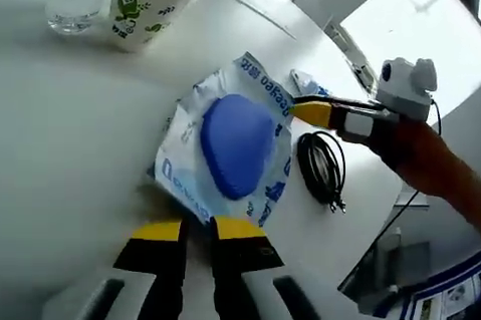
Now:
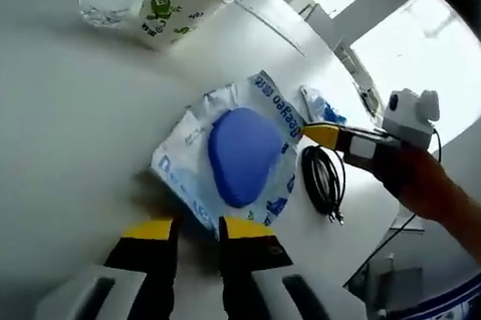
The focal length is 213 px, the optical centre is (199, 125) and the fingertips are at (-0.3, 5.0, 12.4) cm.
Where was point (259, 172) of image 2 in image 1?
[255, 160]
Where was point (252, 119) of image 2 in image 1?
[242, 106]
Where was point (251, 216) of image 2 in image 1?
[251, 207]
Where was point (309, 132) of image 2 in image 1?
[301, 112]
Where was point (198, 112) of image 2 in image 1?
[188, 105]
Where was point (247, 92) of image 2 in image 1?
[235, 78]
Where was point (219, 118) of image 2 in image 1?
[209, 109]
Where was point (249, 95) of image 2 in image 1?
[237, 81]
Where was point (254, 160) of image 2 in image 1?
[248, 148]
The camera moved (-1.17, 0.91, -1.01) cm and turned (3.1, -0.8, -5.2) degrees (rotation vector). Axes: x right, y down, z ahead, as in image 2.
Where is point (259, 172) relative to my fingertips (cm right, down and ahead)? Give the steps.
Same point in image 1: (255, 160)
Lens distortion: small
Without the rotation = (255, 160) rotated by (-3.1, 0.8, 5.2) degrees = (255, 177)
Shift in y = 177 − 172 = 5 px, too small to triangulate
Depth ≈ 17.2 cm
Right of the camera ≈ 5.1 cm
Down from the camera ≈ 4.0 cm
From the fingertips = (right, down, depth) − fingertips = (5.1, 4.0, 17.2) − (-0.3, 5.0, 12.4) = (5.4, -1.0, 4.8) cm
If I closed now, would that point be between the fingertips? no
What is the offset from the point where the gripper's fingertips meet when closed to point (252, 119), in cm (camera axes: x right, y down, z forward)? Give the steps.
Same point in image 1: (242, 106)
Lens distortion: small
Without the rotation = (242, 106) rotated by (-3.1, 0.8, 5.2) degrees = (246, 122)
Shift in x = 246 − 252 = -6 px, too small to triangulate
Depth ≈ 19.5 cm
Right of the camera ≈ 5.0 cm
Down from the camera ≈ -0.5 cm
From the fingertips = (right, down, depth) − fingertips = (5.0, -0.5, 19.5) − (-0.3, 5.0, 12.4) = (5.3, -5.5, 7.1) cm
If I closed now, would that point be between the fingertips? no
